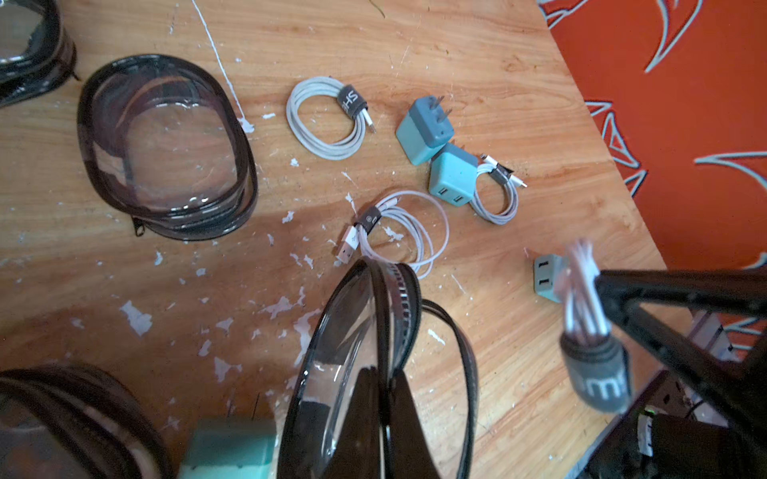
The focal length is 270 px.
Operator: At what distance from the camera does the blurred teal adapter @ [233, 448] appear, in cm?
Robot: Approximately 13.5 cm
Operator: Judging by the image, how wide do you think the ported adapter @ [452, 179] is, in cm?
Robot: Approximately 4.7 cm
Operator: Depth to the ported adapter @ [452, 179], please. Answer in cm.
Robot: Approximately 25.2 cm
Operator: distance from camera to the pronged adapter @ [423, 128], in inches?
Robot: Approximately 9.4 in
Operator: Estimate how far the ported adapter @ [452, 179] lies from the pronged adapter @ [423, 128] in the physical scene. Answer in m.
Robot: Approximately 0.051 m
